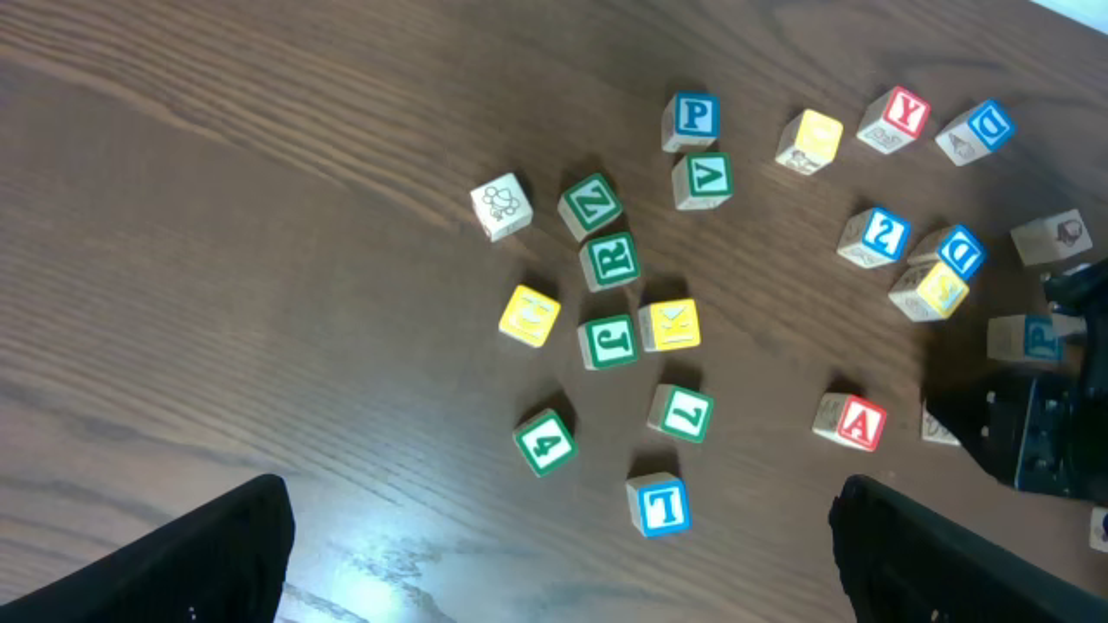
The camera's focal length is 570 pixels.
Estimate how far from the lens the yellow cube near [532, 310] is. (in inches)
13.8 in
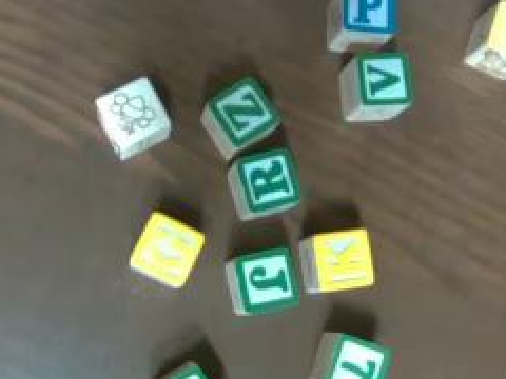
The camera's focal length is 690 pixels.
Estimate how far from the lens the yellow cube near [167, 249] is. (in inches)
13.9 in
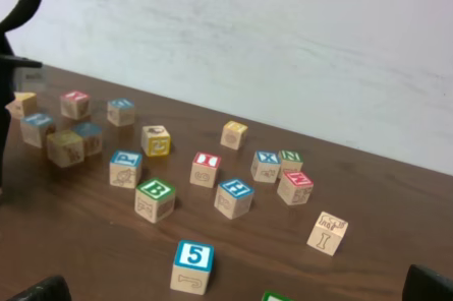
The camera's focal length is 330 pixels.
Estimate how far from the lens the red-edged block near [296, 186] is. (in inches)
15.6 in
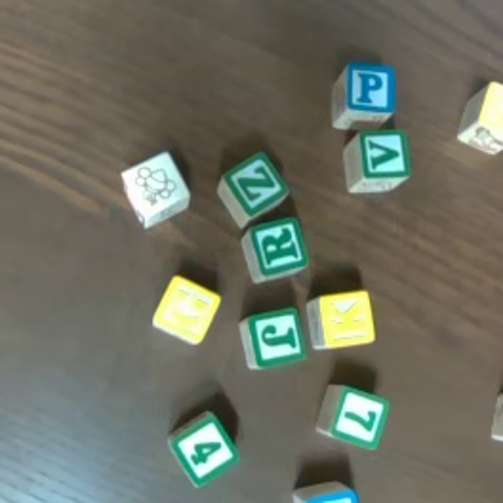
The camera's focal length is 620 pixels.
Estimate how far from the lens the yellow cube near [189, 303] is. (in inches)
13.8 in
